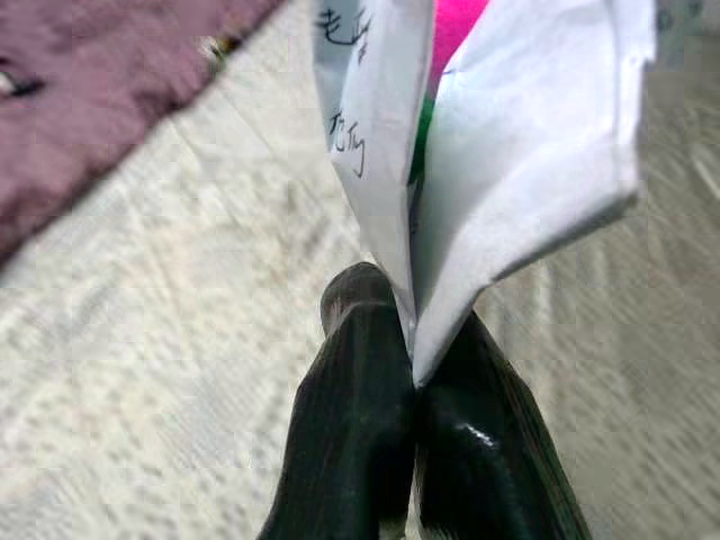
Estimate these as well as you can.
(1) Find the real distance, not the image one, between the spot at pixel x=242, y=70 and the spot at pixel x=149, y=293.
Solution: about 474 mm
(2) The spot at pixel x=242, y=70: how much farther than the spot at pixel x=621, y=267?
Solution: about 239 mm
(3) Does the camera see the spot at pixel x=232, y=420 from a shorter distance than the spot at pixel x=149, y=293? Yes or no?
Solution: yes
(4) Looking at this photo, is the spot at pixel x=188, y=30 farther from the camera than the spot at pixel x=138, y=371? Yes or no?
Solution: yes
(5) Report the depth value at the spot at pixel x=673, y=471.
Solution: about 372 mm
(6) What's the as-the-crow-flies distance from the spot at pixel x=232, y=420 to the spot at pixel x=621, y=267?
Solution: about 449 mm
